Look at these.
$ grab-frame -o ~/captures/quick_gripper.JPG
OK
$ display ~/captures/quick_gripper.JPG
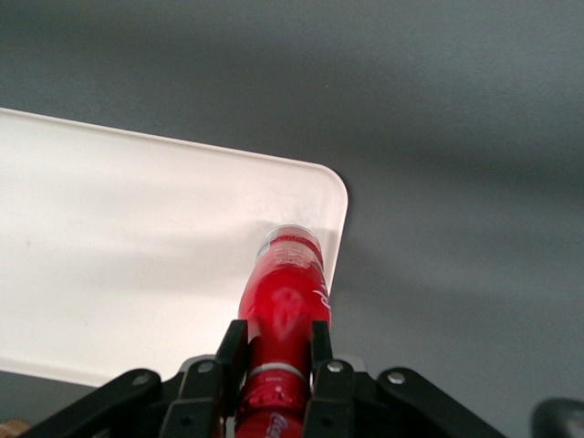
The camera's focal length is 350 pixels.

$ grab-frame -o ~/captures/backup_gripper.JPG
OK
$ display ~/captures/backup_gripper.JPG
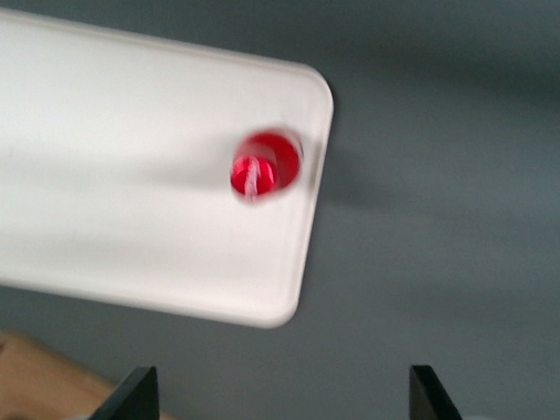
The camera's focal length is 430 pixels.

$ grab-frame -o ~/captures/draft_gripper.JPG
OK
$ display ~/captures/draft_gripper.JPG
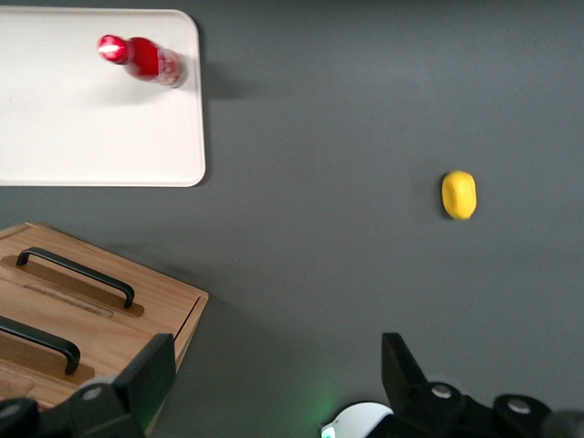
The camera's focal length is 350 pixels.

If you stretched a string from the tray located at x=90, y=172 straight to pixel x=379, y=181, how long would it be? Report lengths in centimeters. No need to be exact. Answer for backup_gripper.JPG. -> Roughly 30 centimeters.
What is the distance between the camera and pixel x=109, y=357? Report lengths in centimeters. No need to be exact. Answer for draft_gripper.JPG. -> Roughly 42 centimeters.
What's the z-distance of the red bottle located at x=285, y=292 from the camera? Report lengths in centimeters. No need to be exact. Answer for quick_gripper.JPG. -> Roughly 18 centimeters.
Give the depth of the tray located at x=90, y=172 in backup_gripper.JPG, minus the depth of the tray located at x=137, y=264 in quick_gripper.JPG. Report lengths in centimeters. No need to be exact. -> 9 centimeters.
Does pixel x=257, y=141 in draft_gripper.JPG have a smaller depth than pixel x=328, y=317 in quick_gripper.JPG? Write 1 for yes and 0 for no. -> 0
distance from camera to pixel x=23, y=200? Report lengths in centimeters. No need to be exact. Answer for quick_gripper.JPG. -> Roughly 35 centimeters.
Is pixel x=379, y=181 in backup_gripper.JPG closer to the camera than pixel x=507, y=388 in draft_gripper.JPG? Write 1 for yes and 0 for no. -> 1
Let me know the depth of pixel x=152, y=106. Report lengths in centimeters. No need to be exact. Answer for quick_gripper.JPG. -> Roughly 33 centimeters.
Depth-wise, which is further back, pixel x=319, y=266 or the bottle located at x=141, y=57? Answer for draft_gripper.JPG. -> Pixel x=319, y=266.
